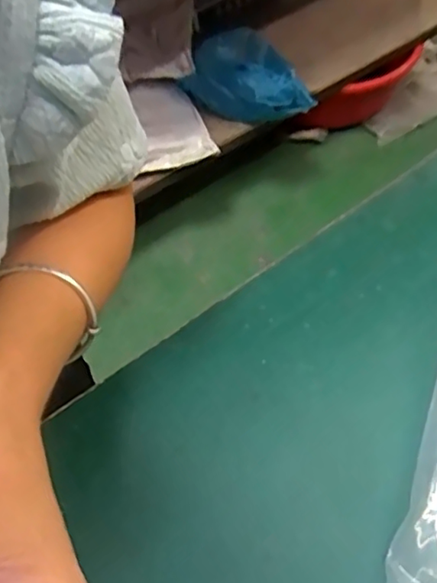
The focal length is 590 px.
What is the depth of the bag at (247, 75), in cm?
117.7
